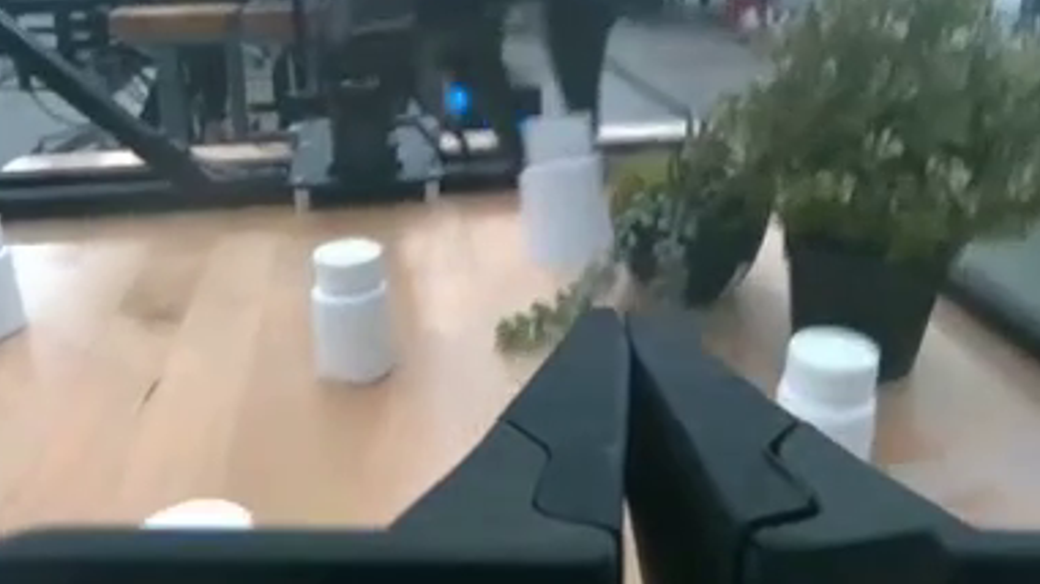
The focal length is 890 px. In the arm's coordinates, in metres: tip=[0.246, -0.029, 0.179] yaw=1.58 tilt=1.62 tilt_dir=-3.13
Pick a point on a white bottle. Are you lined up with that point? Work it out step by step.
White bottle: at (353, 320)
Where the gripper would land if lowered vertically: below the image
Error right in the image ≈ -0.104 m
Error up in the image ≈ 0.324 m
Image right, in the arm's axes = (cos(yaw), sin(yaw)) = (cos(1.58), sin(1.58)) = (-0.009, 1.000)
Image up, in the arm's axes = (-sin(yaw), cos(yaw)) = (-1.000, -0.009)
Move = error right * image right + error up * image up = -0.104 * (-0.009, 1.000) + 0.324 * (-1.000, -0.009) = (-0.323, -0.107) m
Goal = tip + move = (0.246, -0.029) + (-0.323, -0.107) = (-0.077, -0.136) m
Distance to move = sqrt((-0.323)^2 + (-0.107)^2) = 0.340 m
Lined up (within 0.02 m)? 0.340 >= 0.02, so no
